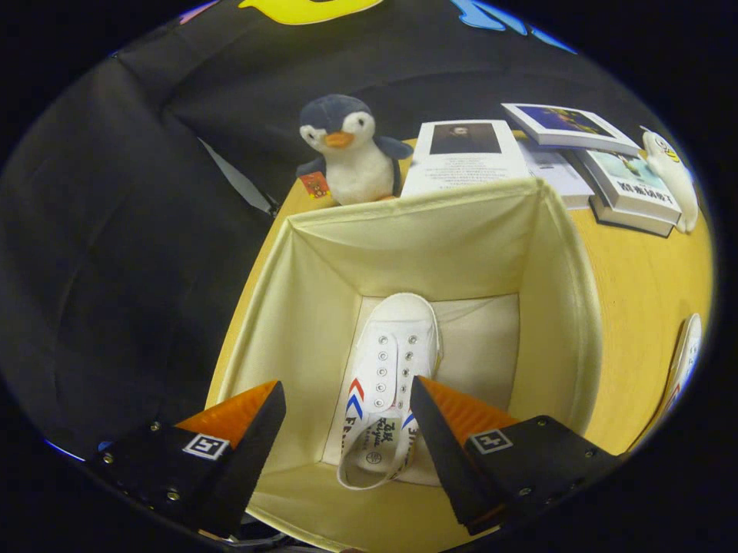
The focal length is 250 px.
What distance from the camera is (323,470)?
0.205 m

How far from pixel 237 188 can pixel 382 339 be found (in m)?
0.851

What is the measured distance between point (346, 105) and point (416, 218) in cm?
22.9

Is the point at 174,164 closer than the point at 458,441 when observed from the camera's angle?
No

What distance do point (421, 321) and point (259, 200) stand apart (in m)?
0.894

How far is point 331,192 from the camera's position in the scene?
1.260ft

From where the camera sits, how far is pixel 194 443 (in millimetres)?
53

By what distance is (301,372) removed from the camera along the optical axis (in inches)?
8.19

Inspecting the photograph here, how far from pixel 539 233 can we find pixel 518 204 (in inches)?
1.18

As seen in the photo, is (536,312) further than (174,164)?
No

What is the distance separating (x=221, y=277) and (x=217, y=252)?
10.0 cm

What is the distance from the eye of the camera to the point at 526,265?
19.3 centimetres

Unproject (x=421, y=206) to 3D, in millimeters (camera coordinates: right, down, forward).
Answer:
(35, -52, 156)

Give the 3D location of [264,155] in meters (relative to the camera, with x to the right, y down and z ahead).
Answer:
(-0.333, -0.467, 0.696)

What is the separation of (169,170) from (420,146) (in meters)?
0.745

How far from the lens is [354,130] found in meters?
0.268

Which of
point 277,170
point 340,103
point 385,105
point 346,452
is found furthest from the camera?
point 277,170

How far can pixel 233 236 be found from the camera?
0.778m

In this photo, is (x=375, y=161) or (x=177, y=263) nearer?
(x=375, y=161)

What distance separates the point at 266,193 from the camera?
87.6cm

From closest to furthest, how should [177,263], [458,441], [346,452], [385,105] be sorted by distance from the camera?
[458,441], [346,452], [385,105], [177,263]

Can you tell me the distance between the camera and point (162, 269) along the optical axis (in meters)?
0.574

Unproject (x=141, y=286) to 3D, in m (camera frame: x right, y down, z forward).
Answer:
(-0.654, 0.023, 0.511)
